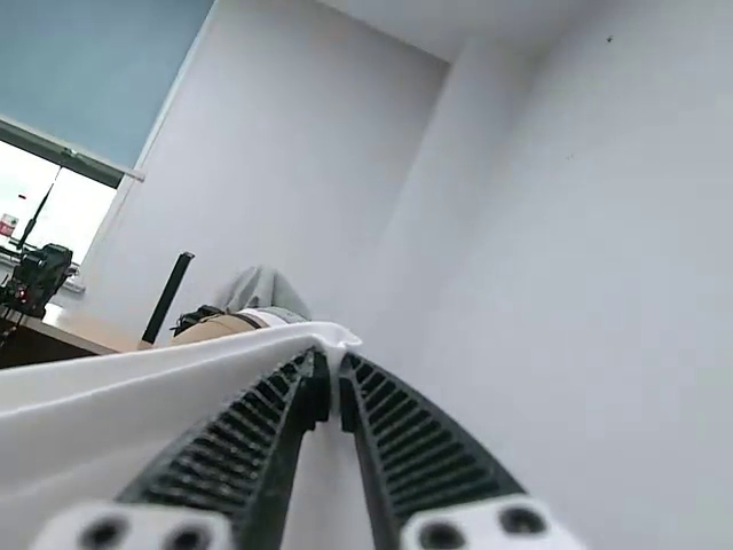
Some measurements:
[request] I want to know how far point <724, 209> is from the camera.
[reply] about 95.5 cm
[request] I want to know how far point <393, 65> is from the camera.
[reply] about 258.2 cm
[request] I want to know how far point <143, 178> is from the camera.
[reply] about 231.8 cm
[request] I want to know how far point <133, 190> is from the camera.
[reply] about 230.0 cm
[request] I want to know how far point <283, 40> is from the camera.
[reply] about 253.7 cm
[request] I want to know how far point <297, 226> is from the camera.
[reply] about 235.2 cm
